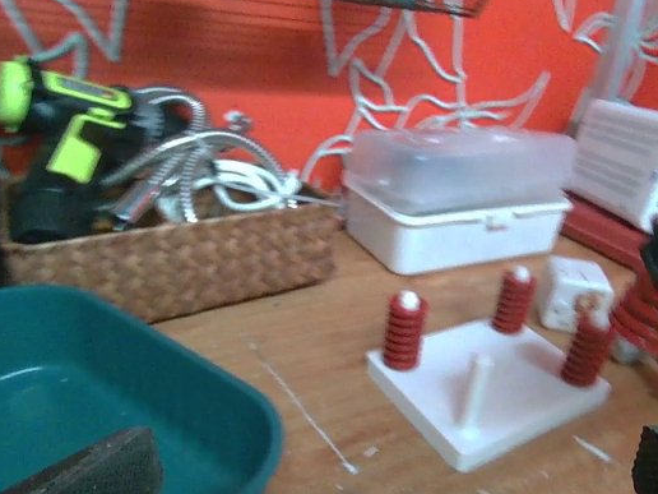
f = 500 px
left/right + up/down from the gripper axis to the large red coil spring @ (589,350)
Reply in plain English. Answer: The alignment correction needed for the large red coil spring @ (589,350) in gripper coordinates is 14.5 centimetres to the right and 13.9 centimetres down.
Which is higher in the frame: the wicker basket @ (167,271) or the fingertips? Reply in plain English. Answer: The wicker basket @ (167,271) is higher in the frame.
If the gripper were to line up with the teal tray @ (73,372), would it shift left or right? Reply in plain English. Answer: To grasp the teal tray @ (73,372), the jaws have to slide left.
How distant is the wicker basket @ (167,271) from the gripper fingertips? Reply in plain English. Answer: The distance separating the wicker basket @ (167,271) from the fingertips is 35.3 centimetres.
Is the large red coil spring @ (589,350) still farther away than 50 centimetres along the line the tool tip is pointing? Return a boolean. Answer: false
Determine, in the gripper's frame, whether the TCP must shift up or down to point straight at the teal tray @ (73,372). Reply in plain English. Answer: For pointing at the teal tray @ (73,372), the required vertical shift in the end effector's frame is down.
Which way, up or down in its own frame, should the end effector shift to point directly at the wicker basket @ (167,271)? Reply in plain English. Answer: In the gripper frame, pointing straight at the wicker basket @ (167,271) requires the gripper to move down.
